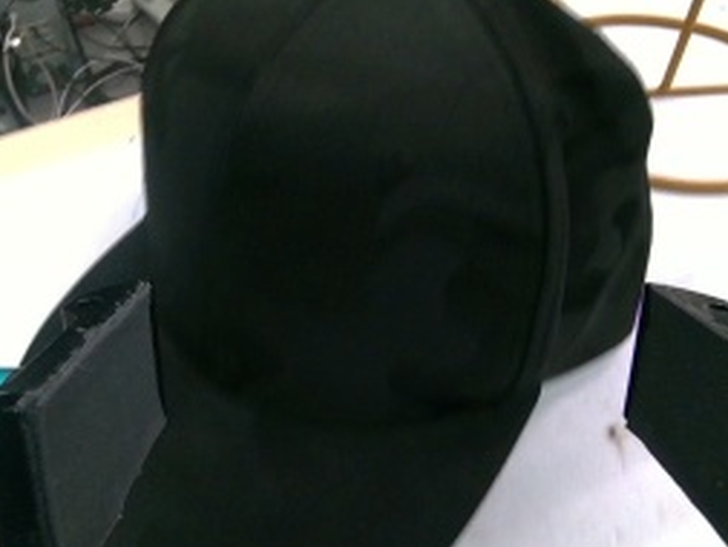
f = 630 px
Q1. Is the separation between the point at [536, 33] and the camera under 7.7 centimeters? (Y/N)
A1. N

Q2. For the point at [21, 323] and the point at [513, 519], which is farther from the camera?
A2. the point at [21, 323]

Q3. Tell me the distance from the viewpoint to the point at [260, 462]. (in cm)
A3. 19.6 centimeters

